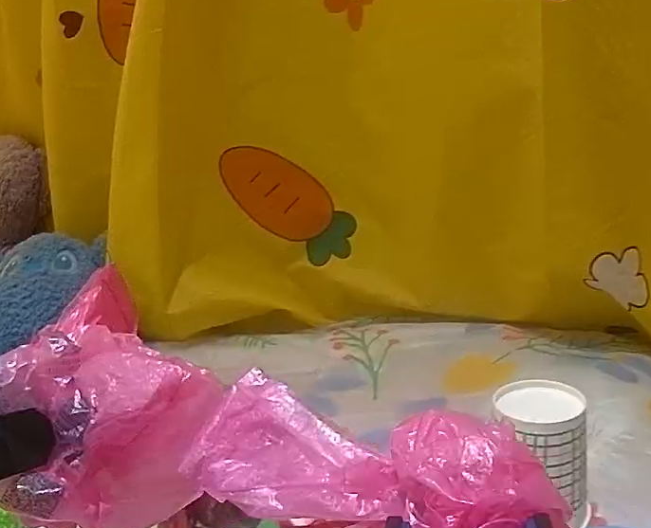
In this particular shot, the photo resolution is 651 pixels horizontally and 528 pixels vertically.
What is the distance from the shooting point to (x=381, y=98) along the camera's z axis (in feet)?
1.753

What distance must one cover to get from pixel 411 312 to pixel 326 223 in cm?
13.1

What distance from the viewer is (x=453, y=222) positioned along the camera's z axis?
51.8 centimetres

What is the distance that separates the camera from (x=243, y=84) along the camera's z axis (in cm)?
59.7

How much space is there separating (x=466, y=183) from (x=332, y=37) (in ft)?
0.702

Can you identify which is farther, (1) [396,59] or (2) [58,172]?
(2) [58,172]

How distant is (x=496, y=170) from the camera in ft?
1.541

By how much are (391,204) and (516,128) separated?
15.6cm

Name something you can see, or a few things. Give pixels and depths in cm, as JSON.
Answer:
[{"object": "bag", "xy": [300, 459], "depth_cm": 14.5}, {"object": "checked paper cup", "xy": [547, 428], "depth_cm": 26.6}]

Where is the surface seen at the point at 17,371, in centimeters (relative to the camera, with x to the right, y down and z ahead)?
(-9.8, 2.7, 16.5)

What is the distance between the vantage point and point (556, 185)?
438mm

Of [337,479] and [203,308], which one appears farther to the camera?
[203,308]

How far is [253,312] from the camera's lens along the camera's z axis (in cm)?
61.5

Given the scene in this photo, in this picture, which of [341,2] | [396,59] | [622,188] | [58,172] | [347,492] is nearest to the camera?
[347,492]

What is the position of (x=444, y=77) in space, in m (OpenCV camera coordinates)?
(0.092, -0.161, 0.473)

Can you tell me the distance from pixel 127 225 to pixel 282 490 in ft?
1.562

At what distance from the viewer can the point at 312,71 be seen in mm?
581

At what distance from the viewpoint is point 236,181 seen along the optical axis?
61.9cm
